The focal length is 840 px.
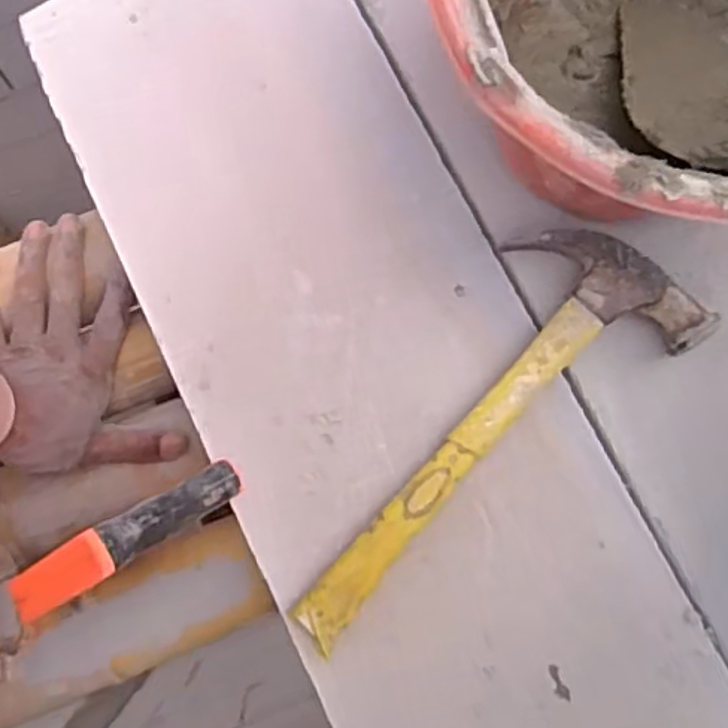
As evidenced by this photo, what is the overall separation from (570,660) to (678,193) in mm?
263

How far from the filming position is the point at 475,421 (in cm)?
46.4

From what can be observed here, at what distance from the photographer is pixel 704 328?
46.3 centimetres

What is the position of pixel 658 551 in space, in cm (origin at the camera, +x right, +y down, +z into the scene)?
(15.6, 9.8, 48.1)

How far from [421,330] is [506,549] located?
0.129 meters

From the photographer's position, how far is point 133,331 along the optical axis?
55.2cm

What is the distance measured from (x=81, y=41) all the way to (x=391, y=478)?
1.068 feet

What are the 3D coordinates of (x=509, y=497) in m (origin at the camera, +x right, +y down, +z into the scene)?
(0.078, 0.071, 0.482)

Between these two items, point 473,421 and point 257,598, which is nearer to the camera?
point 473,421

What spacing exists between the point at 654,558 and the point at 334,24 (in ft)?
1.183

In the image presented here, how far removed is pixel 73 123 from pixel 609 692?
0.443 metres

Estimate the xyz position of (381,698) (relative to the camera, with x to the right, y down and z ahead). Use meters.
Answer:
(0.006, 0.174, 0.462)

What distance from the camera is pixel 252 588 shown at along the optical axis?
53.6 centimetres

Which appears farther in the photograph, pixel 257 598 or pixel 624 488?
pixel 257 598

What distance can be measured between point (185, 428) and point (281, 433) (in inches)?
3.70

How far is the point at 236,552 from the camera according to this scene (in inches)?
21.36

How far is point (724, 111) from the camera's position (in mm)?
438

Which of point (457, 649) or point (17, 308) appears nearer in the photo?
point (457, 649)

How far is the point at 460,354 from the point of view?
1.592ft

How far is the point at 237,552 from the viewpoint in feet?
1.780

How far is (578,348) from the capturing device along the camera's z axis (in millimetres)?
472
